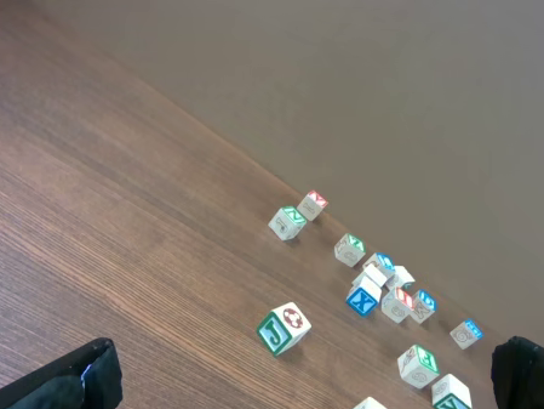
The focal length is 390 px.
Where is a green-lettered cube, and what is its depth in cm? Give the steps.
Pixel: (286, 328)
Edge pixels: (264, 341), (302, 313)
Span in pixels = √((302 - 264)² + (341 - 313)²) = 47 px
Physical span ≈ 4.0 cm
Depth = focal length · physical span / span in pixels = 390 · 4.0 / 47 = 33.2 cm
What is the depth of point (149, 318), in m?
0.288
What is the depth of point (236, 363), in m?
0.307
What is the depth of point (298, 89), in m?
0.569
